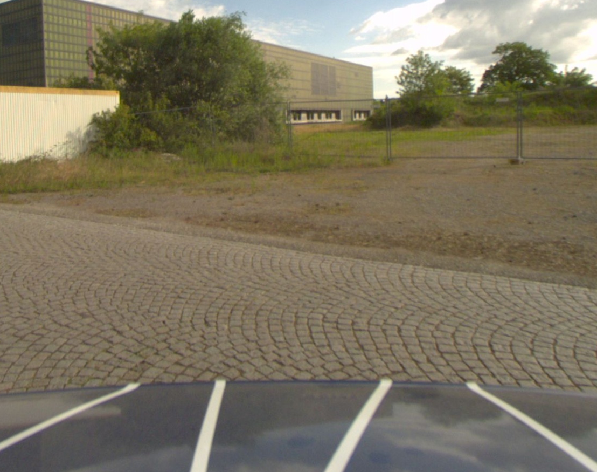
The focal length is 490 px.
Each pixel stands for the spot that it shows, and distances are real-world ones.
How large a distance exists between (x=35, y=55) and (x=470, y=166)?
91.0ft

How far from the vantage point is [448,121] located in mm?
50201

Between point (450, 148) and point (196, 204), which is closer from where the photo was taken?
point (196, 204)

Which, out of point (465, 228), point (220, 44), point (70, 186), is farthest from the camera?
point (220, 44)

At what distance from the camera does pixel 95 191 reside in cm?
1103

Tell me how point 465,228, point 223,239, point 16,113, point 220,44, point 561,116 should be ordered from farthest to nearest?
point 561,116
point 220,44
point 16,113
point 465,228
point 223,239

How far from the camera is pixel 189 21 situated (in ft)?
67.2

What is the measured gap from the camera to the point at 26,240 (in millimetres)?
6756

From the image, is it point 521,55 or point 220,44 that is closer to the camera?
point 220,44

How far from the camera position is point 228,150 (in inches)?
680

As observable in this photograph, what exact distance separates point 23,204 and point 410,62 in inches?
1836

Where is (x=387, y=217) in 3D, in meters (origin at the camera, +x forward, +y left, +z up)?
(8.48, -1.37, 0.35)

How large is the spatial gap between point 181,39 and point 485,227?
17883mm

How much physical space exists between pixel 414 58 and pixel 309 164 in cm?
3972

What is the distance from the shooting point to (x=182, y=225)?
7.80 metres

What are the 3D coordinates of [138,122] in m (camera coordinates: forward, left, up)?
(17.03, 5.96, 4.08)

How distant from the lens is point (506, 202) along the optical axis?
9705mm

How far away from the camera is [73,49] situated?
30.0 meters

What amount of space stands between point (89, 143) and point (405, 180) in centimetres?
1061

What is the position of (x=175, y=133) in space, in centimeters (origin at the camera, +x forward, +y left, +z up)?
(1854, 493, 397)

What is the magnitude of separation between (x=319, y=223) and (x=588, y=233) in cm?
359

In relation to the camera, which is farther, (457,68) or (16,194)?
(457,68)

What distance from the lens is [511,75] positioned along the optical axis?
81.7m
